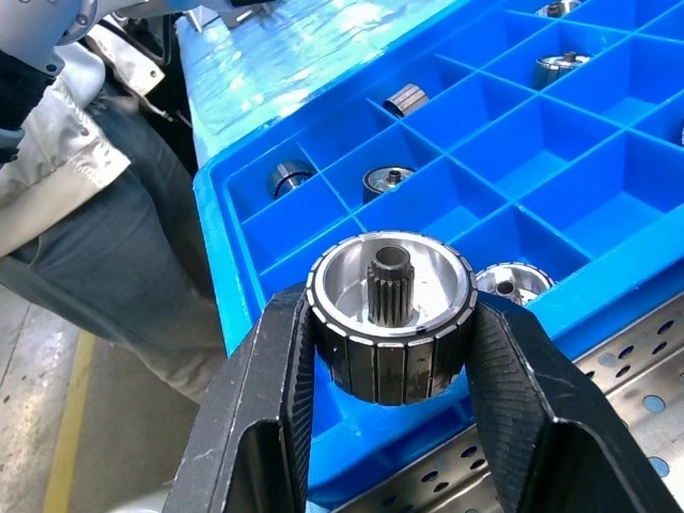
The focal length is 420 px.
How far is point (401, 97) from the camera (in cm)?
25.7
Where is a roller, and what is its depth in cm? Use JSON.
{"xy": [391, 317], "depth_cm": 8.5}
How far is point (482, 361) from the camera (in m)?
0.080
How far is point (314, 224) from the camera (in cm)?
24.8
